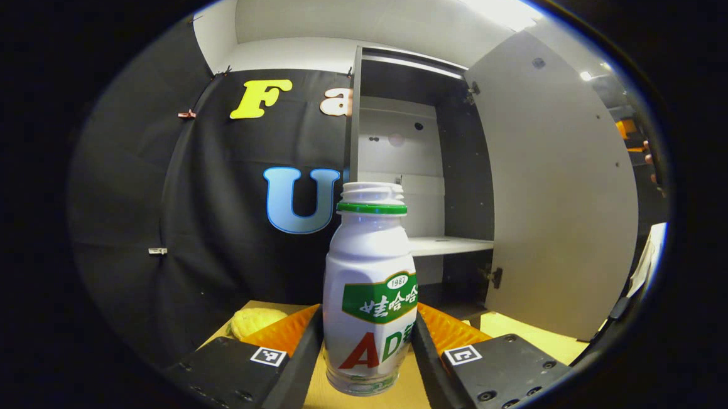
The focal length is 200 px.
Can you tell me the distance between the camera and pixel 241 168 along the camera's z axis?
0.727 metres

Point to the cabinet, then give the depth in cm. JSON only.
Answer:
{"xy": [416, 170], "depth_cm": 69.5}

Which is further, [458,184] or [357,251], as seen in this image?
[458,184]

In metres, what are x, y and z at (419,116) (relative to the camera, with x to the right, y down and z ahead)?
(0.227, -0.408, 0.727)

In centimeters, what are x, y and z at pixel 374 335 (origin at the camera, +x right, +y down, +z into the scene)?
(0.6, 7.8, 8.4)

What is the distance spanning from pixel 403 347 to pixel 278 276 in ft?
2.480

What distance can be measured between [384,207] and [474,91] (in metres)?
0.615

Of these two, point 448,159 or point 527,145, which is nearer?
point 527,145

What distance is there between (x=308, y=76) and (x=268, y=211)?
2.878 feet

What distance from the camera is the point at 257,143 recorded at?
75.9 cm

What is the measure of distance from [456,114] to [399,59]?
0.951 ft

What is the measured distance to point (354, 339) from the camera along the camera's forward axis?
3.39 inches

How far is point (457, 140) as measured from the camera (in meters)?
0.597

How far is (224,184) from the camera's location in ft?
2.285

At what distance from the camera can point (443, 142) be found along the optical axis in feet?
2.275

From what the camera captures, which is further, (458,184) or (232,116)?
(232,116)

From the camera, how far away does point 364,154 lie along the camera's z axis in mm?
671

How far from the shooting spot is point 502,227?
1.253ft
